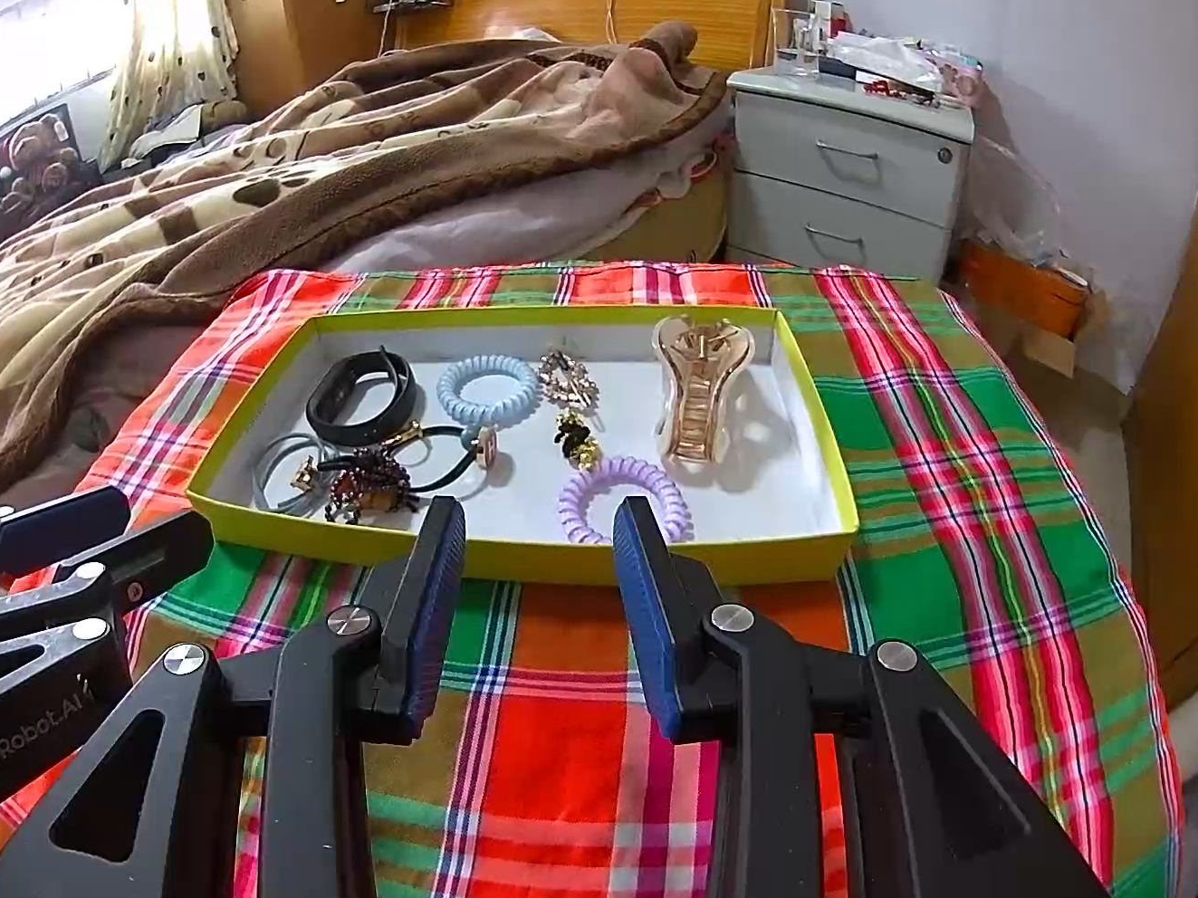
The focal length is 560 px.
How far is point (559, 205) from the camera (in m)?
0.65
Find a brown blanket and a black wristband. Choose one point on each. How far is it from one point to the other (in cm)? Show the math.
Brown blanket: at (349, 131), depth ≈ 96.6 cm
Black wristband: at (345, 373), depth ≈ 30.0 cm
Gap in the image plane ≈ 53.3 cm
Depth gap = 96.6 − 30.0 = 66.6 cm
Distance = √(gap in the image plane² + depth gap²) = √(53.3² + 66.6²) = 85.3 cm
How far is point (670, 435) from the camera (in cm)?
22.7
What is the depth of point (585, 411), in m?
0.28
